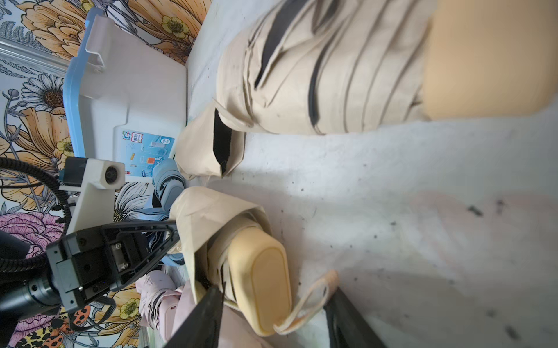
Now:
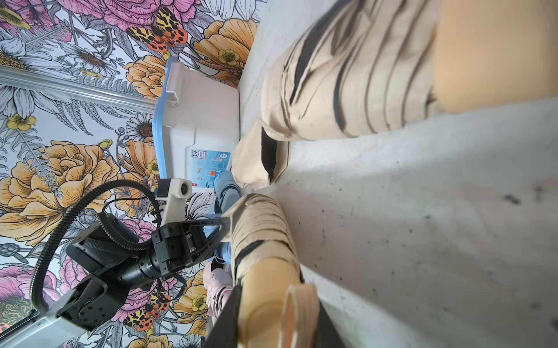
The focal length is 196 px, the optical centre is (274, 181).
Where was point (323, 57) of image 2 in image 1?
[301, 34]
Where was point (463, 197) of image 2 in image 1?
[430, 206]
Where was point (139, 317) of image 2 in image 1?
[41, 337]
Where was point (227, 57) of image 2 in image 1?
[174, 27]
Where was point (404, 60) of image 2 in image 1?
[395, 53]
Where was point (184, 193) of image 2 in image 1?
[111, 182]
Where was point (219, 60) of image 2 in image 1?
[163, 28]
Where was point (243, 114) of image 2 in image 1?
[192, 96]
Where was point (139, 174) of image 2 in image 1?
[43, 154]
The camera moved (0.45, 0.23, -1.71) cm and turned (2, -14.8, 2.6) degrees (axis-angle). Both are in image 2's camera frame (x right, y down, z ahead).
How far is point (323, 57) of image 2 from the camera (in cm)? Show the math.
Match in image 1: (301, 34)
Lens distortion: small, but non-square pixels can throw off triangulation
Depth by eye ≈ 9.3 cm
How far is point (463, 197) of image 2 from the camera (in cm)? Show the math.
Match in image 1: (430, 206)
Lens distortion: small
Without the rotation = (430, 206) rotated by (-2, 14.8, -2.6) degrees = (540, 211)
Disparity in x = 540 − 463 = 77 px
Pixels from centre = 540 − 274 = 266 px
Depth = (focal length × move right − pixels from centre × move ahead) ÷ disparity = (196 × 0.45 − 266 × (-1.71)) ÷ 77 = (88.2 − (-454.86)) ÷ 77 = 543.06 ÷ 77 = 7.1 cm
